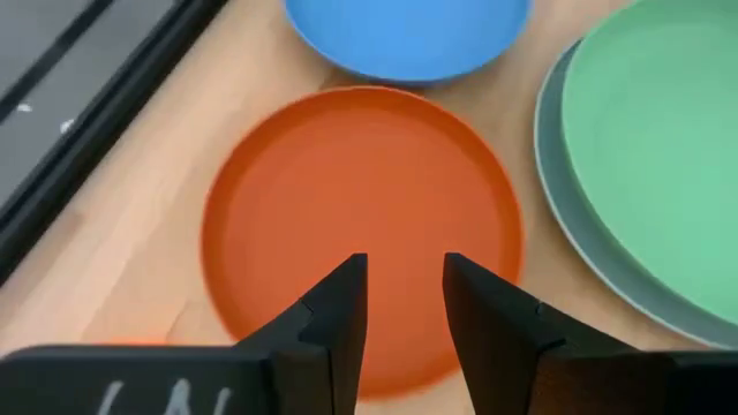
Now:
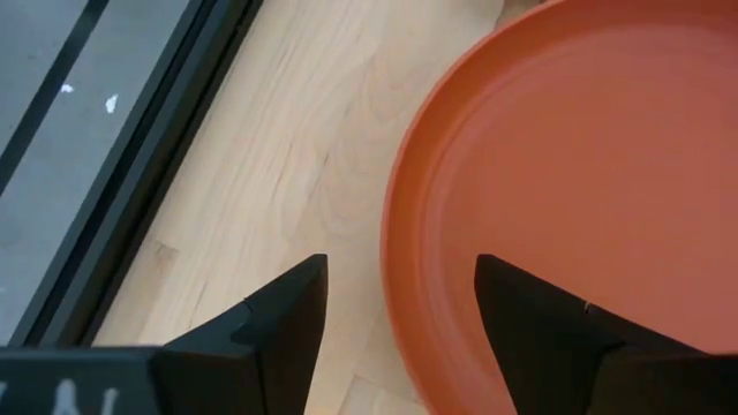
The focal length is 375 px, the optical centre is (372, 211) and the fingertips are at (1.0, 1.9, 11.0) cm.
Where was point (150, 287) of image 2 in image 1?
[64, 239]
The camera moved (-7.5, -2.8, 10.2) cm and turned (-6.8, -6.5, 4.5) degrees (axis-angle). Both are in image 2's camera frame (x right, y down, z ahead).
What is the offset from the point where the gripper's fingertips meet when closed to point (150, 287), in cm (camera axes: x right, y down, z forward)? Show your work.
In image 1: (64, 239)
Lens distortion: small
Corrected for the turn = (64, 239) rotated by (6.8, 6.5, -4.5) degrees = (132, 214)
Disparity in y = 214 − 287 = -73 px
Pixels from centre = 214 − 211 = 3 px
Depth = (focal length × move down − pixels from centre × move ahead) / disparity = (375 × (-2.8) − 3 × 10.2) / (-73) = (-1050 − 30.6) / (-73) = -1080.6 / (-73) = 14.8 cm
Right of the camera = (x − centre x) × depth / focal length = (150 − 372) × 14.8 / 375 = -8.8 cm
Down from the camera = (y − centre y) × depth / focal length = (287 − 211) × 14.8 / 375 = 3.0 cm
Offset = (right, down, depth) − fingertips = (-8.8, 3.0, 14.8) − (1.0, 1.9, 11.0) = (-9.8, 1.1, 3.8) cm
If I closed now, would that point be between the fingertips? no
